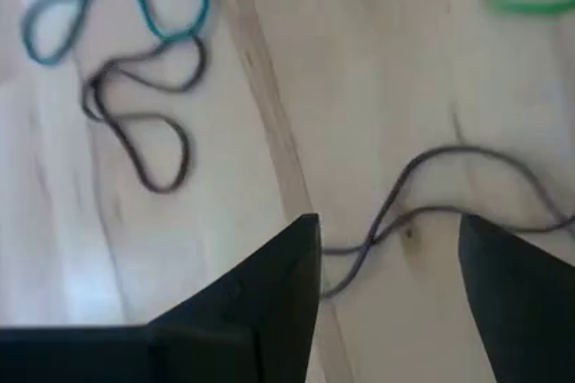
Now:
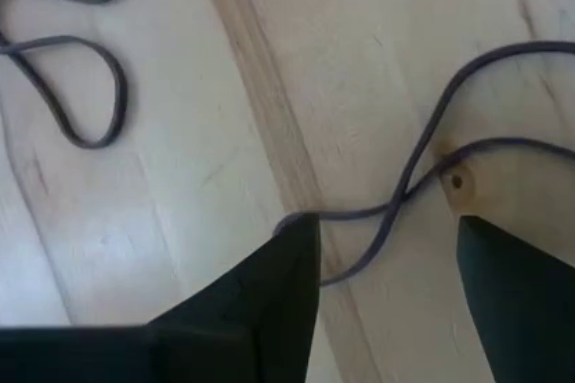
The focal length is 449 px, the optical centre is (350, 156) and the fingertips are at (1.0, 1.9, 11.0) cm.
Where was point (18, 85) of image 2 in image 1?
[110, 145]
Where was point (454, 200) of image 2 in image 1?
[407, 245]
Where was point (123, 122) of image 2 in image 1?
[184, 176]
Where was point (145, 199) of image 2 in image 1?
[194, 234]
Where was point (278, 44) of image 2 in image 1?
[297, 132]
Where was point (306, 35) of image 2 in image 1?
[315, 129]
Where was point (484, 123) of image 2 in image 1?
[427, 196]
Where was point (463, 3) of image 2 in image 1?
[418, 117]
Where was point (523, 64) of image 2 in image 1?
[453, 159]
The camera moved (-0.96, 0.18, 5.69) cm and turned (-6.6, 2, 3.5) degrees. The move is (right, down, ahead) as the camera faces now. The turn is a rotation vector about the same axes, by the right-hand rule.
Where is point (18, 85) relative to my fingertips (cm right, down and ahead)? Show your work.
Match in image 1: (110, 145)
Lens distortion: small
With the camera's turn undone = (110, 145) rotated by (6.6, -2, -3.5) degrees = (86, 108)
Disparity in x = 86 − 18 = 68 px
Pixels from centre = 86 − 350 = -264 px
Depth = (focal length × move right − pixels from centre × move ahead) ÷ disparity = (449 × (-0.96) − (-264) × 5.69) ÷ 68 = (-431.04 − (-1502.16)) ÷ 68 = 1071.12 ÷ 68 = 15.8 cm
Right of the camera ≈ -11.9 cm
Down from the camera ≈ -2.5 cm
Offset = (right, down, depth) − fingertips = (-11.9, -2.5, 15.8) − (1.0, 1.9, 11.0) = (-12.9, -4.4, 4.8) cm
If I closed now, would that point be between the fingertips? no
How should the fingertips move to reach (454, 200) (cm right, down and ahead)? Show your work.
Match in image 1: (407, 245)
Lens distortion: small
With the camera's turn undone = (407, 245) rotated by (6.6, -2, -3.5) degrees = (394, 189)
Disparity in x = 394 − 454 = -60 px
Pixels from centre = 394 − 350 = 44 px
Depth = (focal length × move right − pixels from centre × move ahead) ÷ disparity = (449 × (-0.96) − 44 × 5.69) ÷ (-60) = (-431.04 − 250.36) ÷ (-60) = -681.4 ÷ (-60) = 11.4 cm
Right of the camera = (x − centre x) × depth ÷ focal length = (454 − 350) × 11.4 ÷ 449 = 2.6 cm
Down from the camera = (y − centre y) × depth ÷ focal length = (200 − 156) × 11.4 ÷ 449 = 1.1 cm
Offset = (right, down, depth) − fingertips = (2.6, 1.1, 11.4) − (1.0, 1.9, 11.0) = (1.6, -0.8, 0.4) cm
If I closed now, would that point be between the fingertips? maybe
